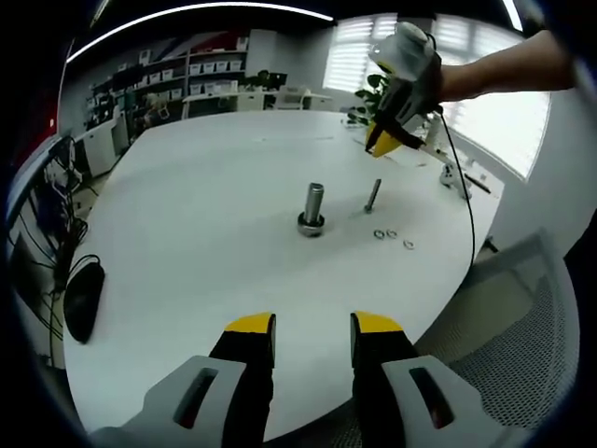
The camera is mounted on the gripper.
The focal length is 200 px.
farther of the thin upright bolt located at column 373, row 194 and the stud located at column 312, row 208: the thin upright bolt
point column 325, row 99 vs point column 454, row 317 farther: point column 325, row 99
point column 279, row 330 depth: 6 inches
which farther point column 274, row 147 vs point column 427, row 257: point column 274, row 147
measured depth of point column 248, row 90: 100 inches
